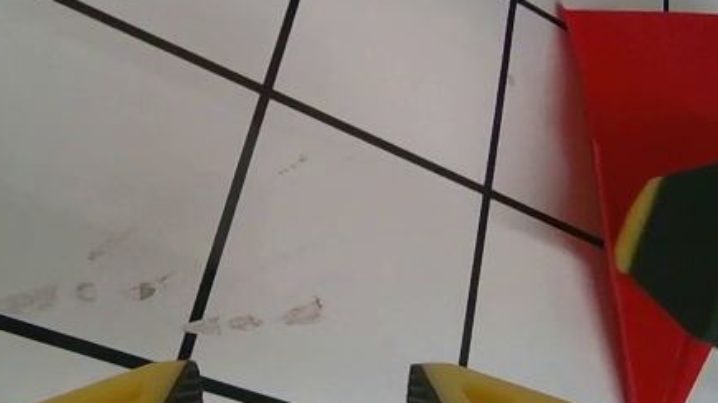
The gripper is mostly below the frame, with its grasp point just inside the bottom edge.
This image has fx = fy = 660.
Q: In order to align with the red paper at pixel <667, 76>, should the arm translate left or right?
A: Right
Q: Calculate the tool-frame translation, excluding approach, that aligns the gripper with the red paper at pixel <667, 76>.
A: Right by 17.3 cm; down by 3.1 cm
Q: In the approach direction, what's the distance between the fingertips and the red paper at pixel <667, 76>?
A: 22.4 cm
